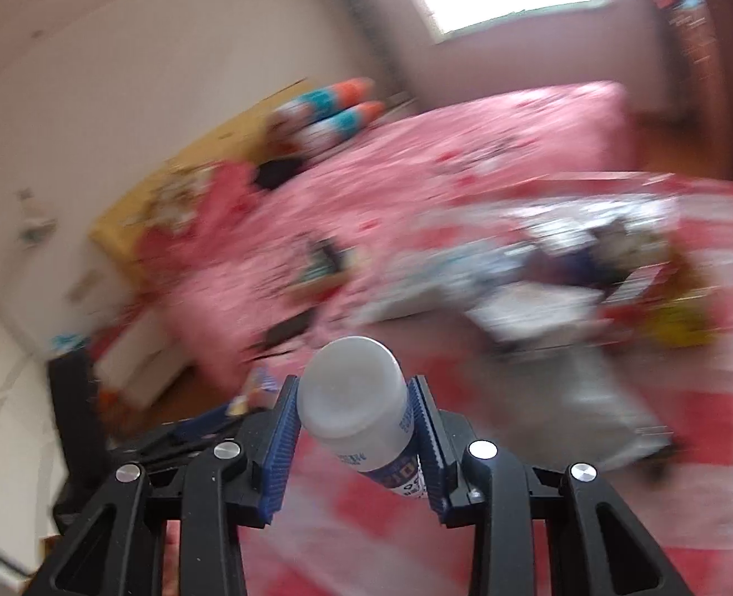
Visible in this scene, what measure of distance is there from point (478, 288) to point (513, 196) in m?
0.226

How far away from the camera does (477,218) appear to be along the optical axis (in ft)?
1.505

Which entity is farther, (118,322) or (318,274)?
(118,322)

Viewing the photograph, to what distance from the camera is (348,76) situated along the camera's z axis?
8.474 feet

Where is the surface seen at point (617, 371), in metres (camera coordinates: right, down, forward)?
(0.189, 0.055, 0.202)

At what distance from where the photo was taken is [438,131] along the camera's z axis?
1.318 m

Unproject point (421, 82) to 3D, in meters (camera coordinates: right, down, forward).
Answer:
(0.494, -1.896, 2.555)

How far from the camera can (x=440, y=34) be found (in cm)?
211.3

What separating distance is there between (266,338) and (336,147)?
1.648 metres

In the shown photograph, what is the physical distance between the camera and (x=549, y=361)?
19.2 cm

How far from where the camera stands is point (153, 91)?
5.309 ft

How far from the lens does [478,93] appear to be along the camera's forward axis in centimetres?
231.5

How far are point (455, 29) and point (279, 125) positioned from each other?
1.695 m

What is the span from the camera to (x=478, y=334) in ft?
0.998

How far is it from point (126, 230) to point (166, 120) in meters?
0.782

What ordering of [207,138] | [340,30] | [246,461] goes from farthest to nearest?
[340,30]
[207,138]
[246,461]

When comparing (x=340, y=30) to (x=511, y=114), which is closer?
(x=511, y=114)
